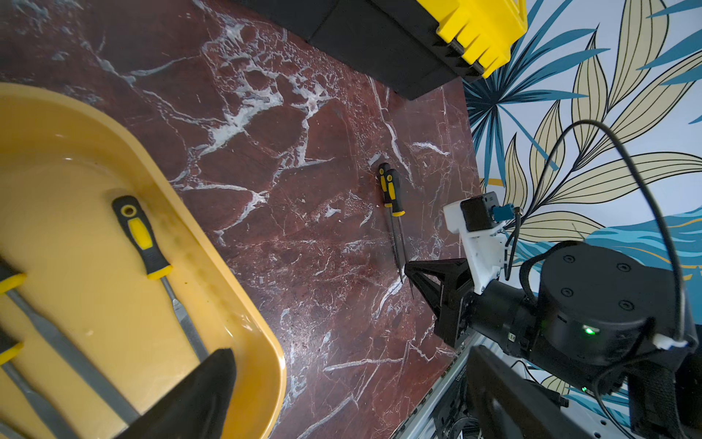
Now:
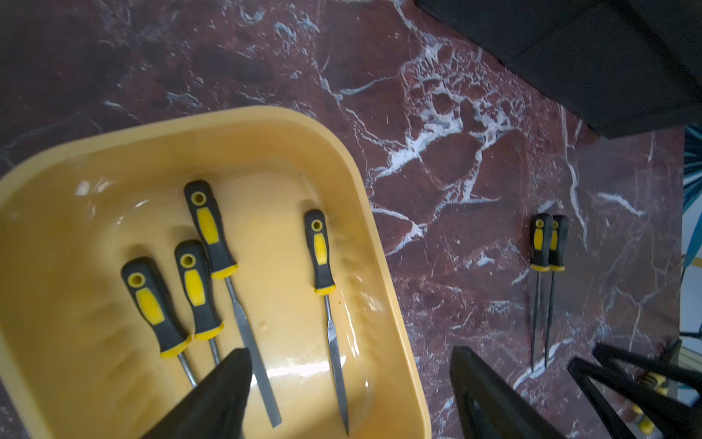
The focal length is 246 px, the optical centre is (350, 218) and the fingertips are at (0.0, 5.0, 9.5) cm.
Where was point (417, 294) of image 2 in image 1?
[273, 254]
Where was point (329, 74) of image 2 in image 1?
[110, 55]
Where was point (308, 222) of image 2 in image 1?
[118, 209]
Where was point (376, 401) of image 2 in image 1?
[249, 359]
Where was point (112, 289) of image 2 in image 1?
out of view
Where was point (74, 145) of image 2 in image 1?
out of view
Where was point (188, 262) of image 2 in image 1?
out of view
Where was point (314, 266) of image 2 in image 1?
[139, 252]
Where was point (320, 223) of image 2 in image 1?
[133, 208]
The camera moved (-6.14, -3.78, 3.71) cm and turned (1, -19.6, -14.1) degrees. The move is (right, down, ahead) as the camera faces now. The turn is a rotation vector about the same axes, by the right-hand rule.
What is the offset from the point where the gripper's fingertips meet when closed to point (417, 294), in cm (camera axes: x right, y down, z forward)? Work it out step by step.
In image 1: (273, 254)
Lens distortion: small
Without the rotation = (273, 254) rotated by (-1, 19.6, 14.1) degrees = (352, 248)
Shift in x = 352 - 417 = -65 px
Pixels from centre = 352 - 350 = 2 px
Depth = (focal length · move right - pixels from centre · move ahead) / shift = (246 · (-6.14) - 2 · 3.71) / (-65) = (-1510.44 - 7.42) / (-65) = -1517.86 / (-65) = 23.4 cm
Right of the camera ≈ 6.4 cm
Down from the camera ≈ 6.8 cm
Offset = (right, down, depth) - fingertips = (6.4, 6.8, 23.4) - (0.0, 5.0, 9.5) = (6.4, 1.8, 13.9) cm
If I closed now, would that point be between the fingertips? no
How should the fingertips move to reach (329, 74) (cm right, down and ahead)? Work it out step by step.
In image 1: (110, 55)
Lens distortion: small
Without the rotation = (110, 55) rotated by (-1, 19.6, 14.1) degrees = (271, 58)
Shift in x = 271 - 329 = -58 px
Pixels from centre = 271 - 350 = -79 px
Depth = (focal length · move right - pixels from centre · move ahead) / shift = (246 · (-6.14) - (-79) · 3.71) / (-58) = (-1510.44 - (-293.09)) / (-58) = -1217.35 / (-58) = 21.0 cm
Right of the camera ≈ -1.8 cm
Down from the camera ≈ -11.5 cm
Offset = (right, down, depth) - fingertips = (-1.8, -11.5, 21.0) - (0.0, 5.0, 9.5) = (-1.8, -16.5, 11.5) cm
If I closed now, would that point be between the fingertips? no
